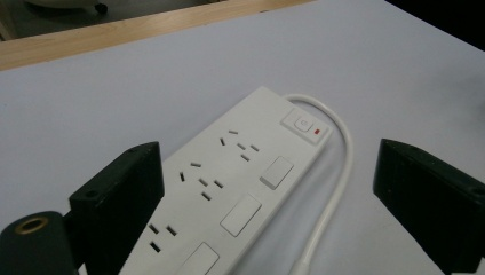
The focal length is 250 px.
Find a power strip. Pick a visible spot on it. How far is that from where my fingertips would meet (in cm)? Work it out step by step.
Where the fingertips would meet: at (263, 154), depth ≈ 11.4 cm
Power strip: at (240, 189), depth ≈ 17.9 cm
Forward = object depth − fingertip depth = 17.9 − 11.4 = 6.5 cm
Right of the fingertips ≈ -1.1 cm
Down from the fingertips ≈ 3.0 cm
Distance = √(forward² + right² + down²) = √(6.5² + (-1.1)² + 3.0²) = 7.2 cm
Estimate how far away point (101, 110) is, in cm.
24.0
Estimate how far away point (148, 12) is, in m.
1.550
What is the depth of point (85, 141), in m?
0.217
